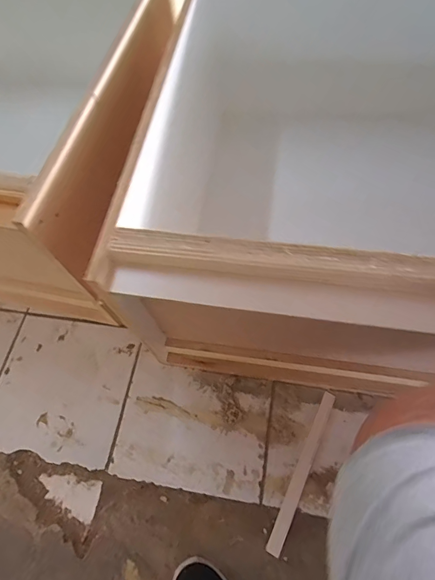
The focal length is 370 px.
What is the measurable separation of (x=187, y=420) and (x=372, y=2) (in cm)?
104.8

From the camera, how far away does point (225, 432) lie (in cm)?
74.3

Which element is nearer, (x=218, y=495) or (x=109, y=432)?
(x=218, y=495)

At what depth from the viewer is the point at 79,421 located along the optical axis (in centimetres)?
77.6

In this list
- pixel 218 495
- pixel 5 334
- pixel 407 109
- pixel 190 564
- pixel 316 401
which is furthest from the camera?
pixel 407 109

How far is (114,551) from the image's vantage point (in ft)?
2.23

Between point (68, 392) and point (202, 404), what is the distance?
292 mm

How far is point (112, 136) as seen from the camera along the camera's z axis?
25.87 inches

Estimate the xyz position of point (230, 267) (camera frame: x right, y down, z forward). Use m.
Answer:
(0.016, -0.027, 0.452)

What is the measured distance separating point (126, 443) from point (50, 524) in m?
0.19

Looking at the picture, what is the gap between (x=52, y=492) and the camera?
73.1 centimetres

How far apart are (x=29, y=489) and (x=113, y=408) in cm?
21.5

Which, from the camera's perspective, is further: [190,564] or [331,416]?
[331,416]

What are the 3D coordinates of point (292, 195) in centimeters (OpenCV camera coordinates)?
(27.0, -34.0, 133.5)

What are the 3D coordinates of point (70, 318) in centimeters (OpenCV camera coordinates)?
(-34.3, 6.6, 87.5)

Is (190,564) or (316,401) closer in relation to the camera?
(190,564)

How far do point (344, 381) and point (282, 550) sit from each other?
0.32 meters

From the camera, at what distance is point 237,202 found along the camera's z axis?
53.14 inches

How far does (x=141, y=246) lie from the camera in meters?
0.47

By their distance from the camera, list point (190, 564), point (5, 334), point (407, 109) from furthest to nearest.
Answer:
point (407, 109)
point (5, 334)
point (190, 564)

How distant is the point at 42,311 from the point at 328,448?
702 mm

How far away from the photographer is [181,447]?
738mm

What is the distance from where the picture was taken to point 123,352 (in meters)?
0.83
